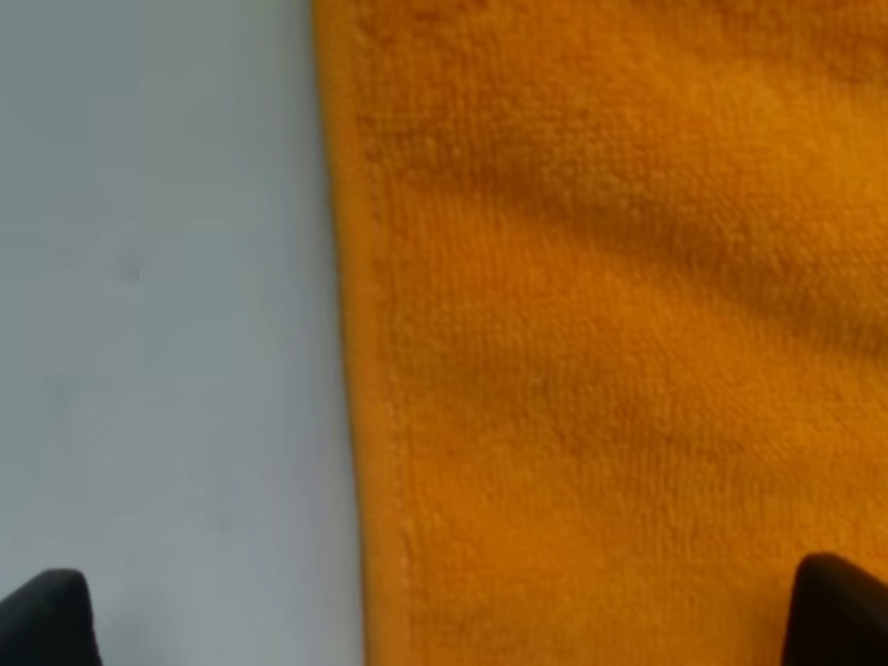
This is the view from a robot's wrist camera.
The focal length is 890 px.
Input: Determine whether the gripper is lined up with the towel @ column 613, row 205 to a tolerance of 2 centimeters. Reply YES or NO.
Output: NO
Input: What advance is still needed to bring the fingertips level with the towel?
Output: ~1.9 centimeters
